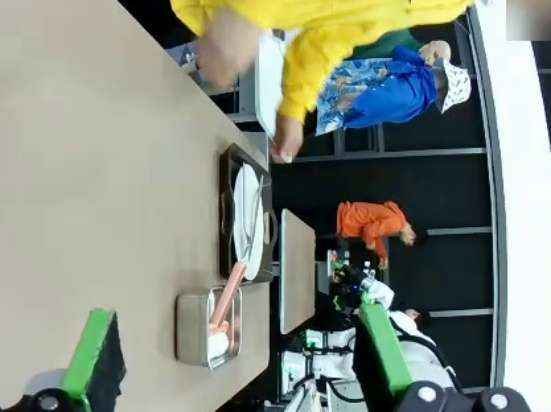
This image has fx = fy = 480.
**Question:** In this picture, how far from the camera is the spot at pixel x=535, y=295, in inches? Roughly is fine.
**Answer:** 121

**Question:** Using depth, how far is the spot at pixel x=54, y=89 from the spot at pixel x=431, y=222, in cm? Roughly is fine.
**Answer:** 340

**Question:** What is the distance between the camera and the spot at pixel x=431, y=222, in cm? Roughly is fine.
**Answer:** 351

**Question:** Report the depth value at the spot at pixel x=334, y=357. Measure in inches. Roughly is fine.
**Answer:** 96

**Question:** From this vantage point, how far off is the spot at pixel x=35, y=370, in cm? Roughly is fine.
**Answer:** 37

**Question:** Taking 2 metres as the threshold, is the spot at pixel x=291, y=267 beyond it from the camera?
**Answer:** Yes

